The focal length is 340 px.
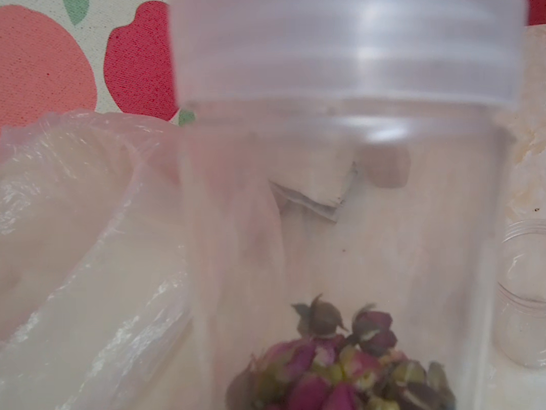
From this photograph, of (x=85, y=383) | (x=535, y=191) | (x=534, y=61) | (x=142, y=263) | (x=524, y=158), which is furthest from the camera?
(x=534, y=61)

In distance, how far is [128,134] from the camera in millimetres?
239

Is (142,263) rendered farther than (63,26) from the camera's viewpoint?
No

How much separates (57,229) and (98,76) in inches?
10.76

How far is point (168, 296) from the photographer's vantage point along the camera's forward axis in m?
0.179

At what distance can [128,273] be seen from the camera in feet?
0.564

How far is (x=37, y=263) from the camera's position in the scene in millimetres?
332

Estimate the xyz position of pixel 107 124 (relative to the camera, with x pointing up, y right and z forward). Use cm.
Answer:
(5.1, -11.0, 26.8)

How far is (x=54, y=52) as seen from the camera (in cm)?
50.3

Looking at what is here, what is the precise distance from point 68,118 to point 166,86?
1.030ft

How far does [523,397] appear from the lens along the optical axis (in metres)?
0.243

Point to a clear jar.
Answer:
[346, 240]

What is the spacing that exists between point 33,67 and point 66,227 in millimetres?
250

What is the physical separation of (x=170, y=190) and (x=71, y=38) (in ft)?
1.362

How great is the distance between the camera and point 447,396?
26.3 cm

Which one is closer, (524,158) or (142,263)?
(142,263)

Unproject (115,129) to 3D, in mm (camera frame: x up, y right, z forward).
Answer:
(45, -99, 254)

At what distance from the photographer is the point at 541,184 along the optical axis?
1.105 ft
